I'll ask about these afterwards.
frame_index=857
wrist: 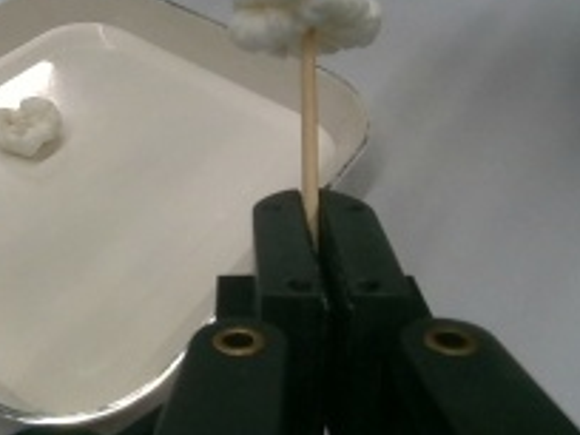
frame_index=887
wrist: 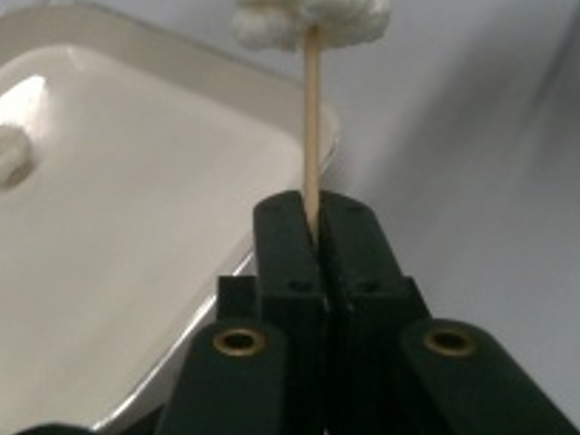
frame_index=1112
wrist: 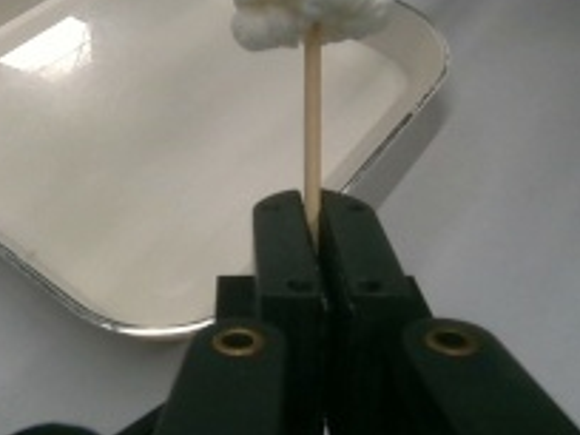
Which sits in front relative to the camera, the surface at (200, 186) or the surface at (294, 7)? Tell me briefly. Closer: the surface at (294, 7)
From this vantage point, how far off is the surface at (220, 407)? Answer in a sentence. The depth is 0.061 meters.
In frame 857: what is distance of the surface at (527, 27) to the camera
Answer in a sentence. That's 0.290 meters.
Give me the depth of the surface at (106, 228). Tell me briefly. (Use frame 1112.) Maybe 0.167 meters.
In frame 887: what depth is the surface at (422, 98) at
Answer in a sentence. It's 0.247 meters away.
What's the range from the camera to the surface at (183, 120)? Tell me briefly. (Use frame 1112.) 0.194 meters from the camera.
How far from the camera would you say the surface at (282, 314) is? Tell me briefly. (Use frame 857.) 0.079 meters.
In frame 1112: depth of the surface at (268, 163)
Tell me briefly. Estimated at 0.187 meters.
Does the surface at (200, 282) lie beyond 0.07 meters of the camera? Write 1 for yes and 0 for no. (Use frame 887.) 1
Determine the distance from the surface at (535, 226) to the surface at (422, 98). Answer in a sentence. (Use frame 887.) It's about 0.070 meters.
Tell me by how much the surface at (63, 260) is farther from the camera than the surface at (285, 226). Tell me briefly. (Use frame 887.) Estimated 0.084 meters.
